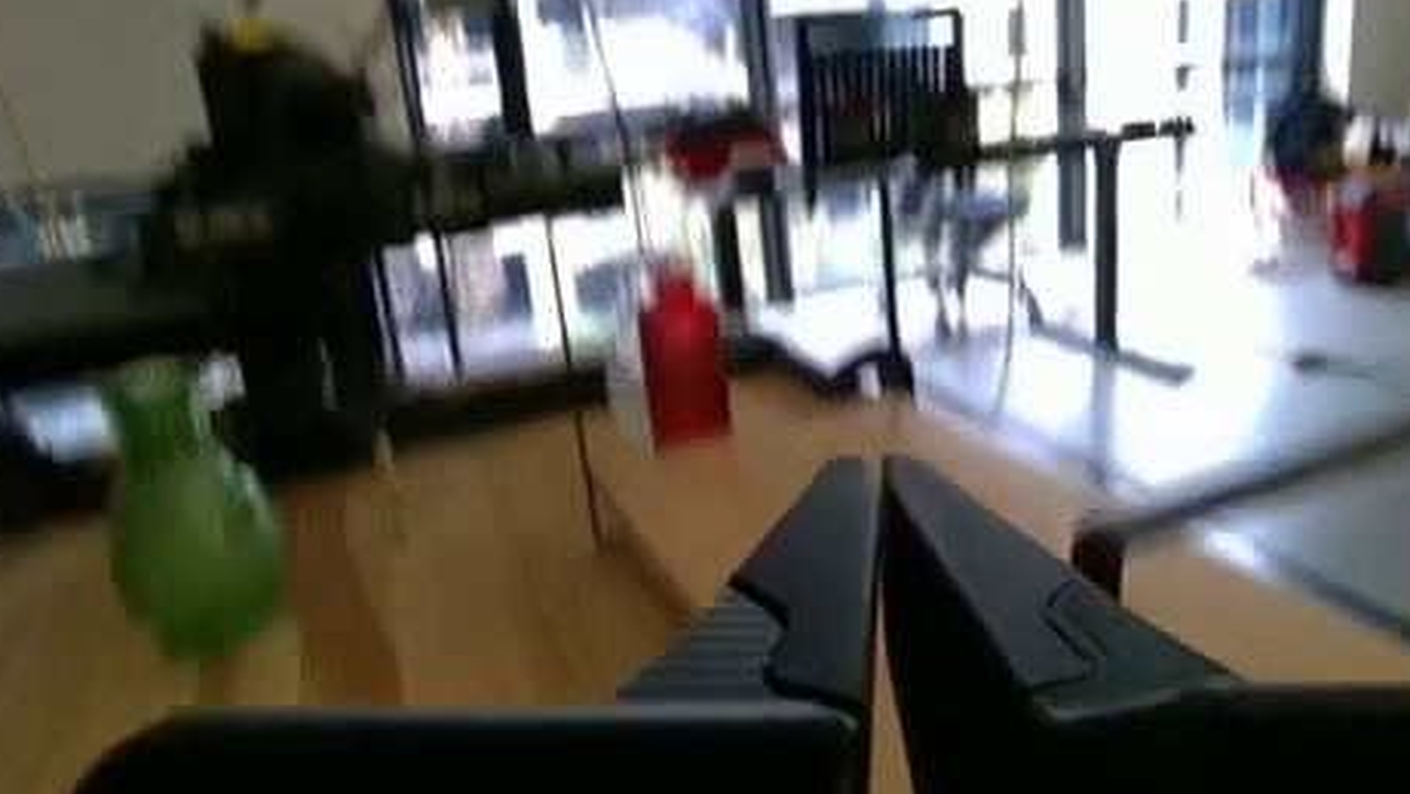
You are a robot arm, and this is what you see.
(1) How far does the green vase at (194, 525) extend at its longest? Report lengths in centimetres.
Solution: 14.2cm, roughly.
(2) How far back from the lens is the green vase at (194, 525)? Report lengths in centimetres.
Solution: Its depth is about 47.1cm.
